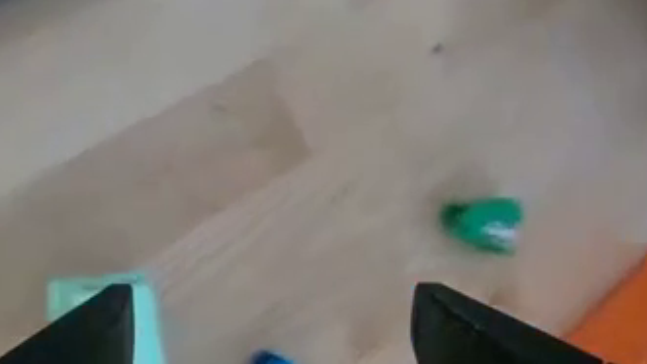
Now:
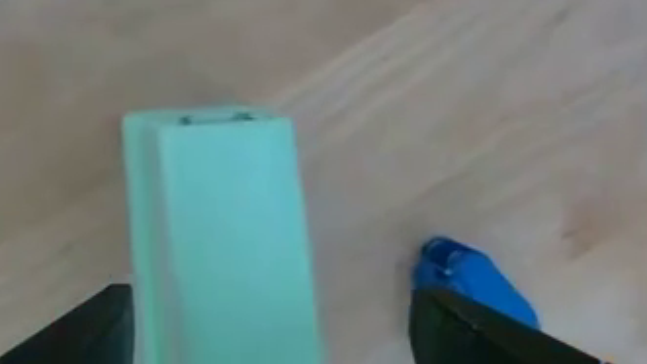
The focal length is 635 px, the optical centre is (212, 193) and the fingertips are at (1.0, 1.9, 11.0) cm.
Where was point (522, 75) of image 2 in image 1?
[311, 238]
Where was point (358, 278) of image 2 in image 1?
out of view
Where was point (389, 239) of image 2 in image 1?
[228, 353]
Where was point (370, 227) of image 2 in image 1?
[214, 346]
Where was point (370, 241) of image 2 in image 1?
[214, 356]
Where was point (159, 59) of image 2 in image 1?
[69, 246]
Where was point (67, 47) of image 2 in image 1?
[9, 242]
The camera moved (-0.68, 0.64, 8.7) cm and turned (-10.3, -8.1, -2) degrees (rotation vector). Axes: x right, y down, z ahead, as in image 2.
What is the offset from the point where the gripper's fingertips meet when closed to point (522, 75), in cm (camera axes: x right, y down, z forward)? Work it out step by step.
Same point in image 1: (311, 238)
Lens distortion: small
Without the rotation = (311, 238) rotated by (10.3, 8.1, 2) degrees = (407, 128)
Shift in x = 407 − 522 = -115 px
Pixels from centre = 407 − 212 = 195 px
Depth = (focal length × move right − pixels from centre × move ahead) / shift = (635 × (-0.68) − 195 × 8.7) / (-115) = (-431.8 − 1696.5) / (-115) = -2128.3 / (-115) = 18.5 cm
Right of the camera = (x − centre x) × depth / focal length = (522 − 212) × 18.5 / 635 = 9.0 cm
Down from the camera = (y − centre y) × depth / focal length = (75 − 193) × 18.5 / 635 = -3.4 cm
From the fingertips = (right, down, depth) − fingertips = (9.0, -3.4, 18.5) − (1.0, 1.9, 11.0) = (8.0, -5.3, 7.5) cm
If I closed now, would that point be between the fingertips? no
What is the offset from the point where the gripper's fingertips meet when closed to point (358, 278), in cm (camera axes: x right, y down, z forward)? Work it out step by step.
Same point in image 1: out of view, so can't triangulate
Depth by eye ≈ 17.2 cm
Right of the camera = (x − centre x) × depth / focal length = (358 − 212) × 17.2 / 635 = 4.0 cm
Down from the camera = (y − centre y) × depth / focal length = (278 − 193) × 17.2 / 635 = 2.3 cm
From the fingertips = (right, down, depth) − fingertips = (4.0, 2.3, 17.2) − (1.0, 1.9, 11.0) = (3.0, 0.4, 6.2) cm
If I closed now, would that point be between the fingertips? no
